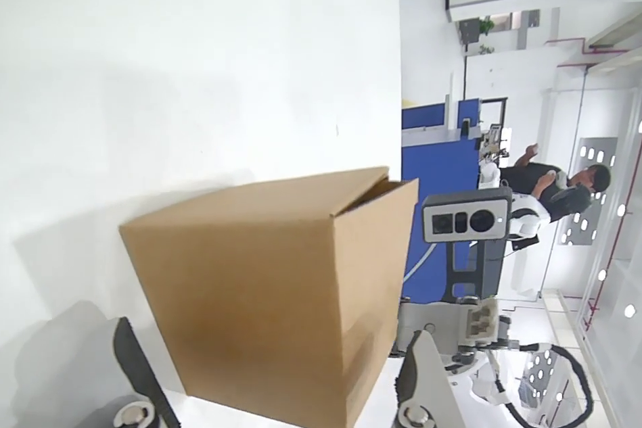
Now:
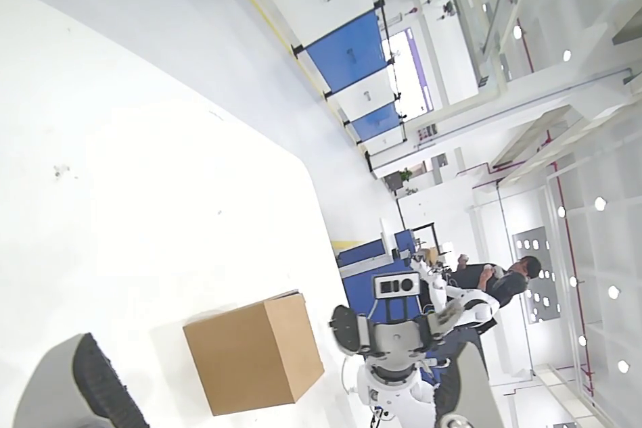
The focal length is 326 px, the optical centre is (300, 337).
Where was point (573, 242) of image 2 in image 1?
[640, 165]
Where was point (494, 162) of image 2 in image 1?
[593, 41]
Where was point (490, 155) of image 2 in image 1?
[591, 30]
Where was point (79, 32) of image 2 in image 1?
out of view
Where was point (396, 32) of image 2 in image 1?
out of view
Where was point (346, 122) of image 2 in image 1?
out of view
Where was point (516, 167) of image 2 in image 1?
[615, 55]
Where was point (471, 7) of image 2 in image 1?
out of view
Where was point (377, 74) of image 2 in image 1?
out of view
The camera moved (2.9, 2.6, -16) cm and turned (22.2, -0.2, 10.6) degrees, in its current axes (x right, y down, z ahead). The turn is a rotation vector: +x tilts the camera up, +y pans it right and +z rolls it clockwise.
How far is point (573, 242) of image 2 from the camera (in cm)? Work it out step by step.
Same point in image 1: (640, 165)
Lens distortion: too large to triangulate
Estimated depth ≈ 579.8 cm
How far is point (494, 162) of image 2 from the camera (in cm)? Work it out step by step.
Same point in image 1: (593, 41)
Lens distortion: too large to triangulate
Estimated depth ≈ 633.1 cm
